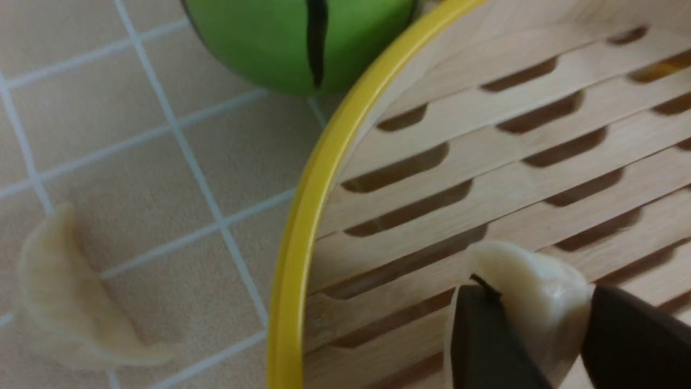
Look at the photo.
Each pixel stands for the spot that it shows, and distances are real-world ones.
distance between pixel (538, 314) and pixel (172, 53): 0.157 meters
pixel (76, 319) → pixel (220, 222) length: 0.054 meters
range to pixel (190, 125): 0.179 meters
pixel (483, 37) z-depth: 0.163 meters
